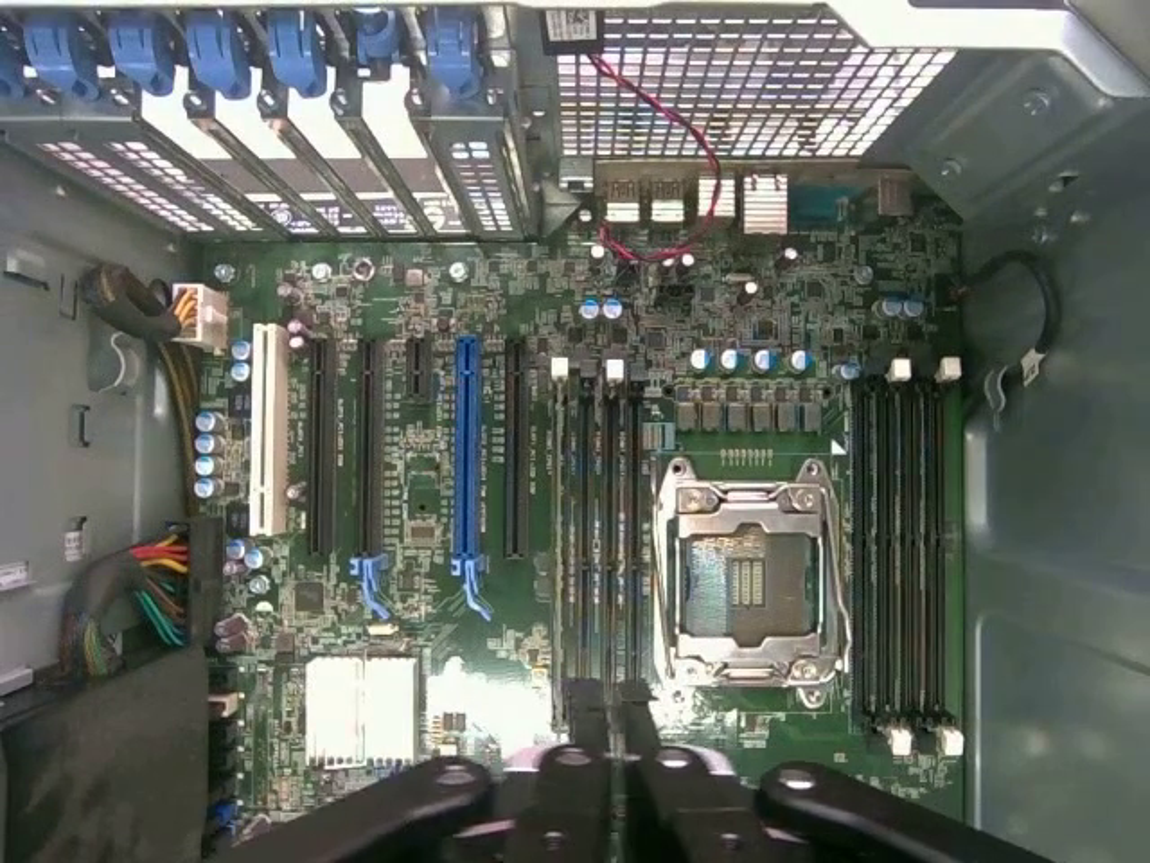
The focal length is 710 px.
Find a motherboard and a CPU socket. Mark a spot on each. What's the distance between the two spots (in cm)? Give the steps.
Motherboard: at (505, 471), depth ≈ 29.3 cm
CPU socket: at (748, 570), depth ≈ 29.4 cm
Difference in the image plane ≈ 10.9 cm
Depth difference = 29.4 − 29.3 = 0.1 cm
Straight-line distance = √(difference in the image plane² + depth difference²) = √(10.9² + 0.1²) = 10.9 cm
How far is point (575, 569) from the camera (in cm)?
29.5
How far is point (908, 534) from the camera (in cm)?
29.2
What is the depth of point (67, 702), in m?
0.203
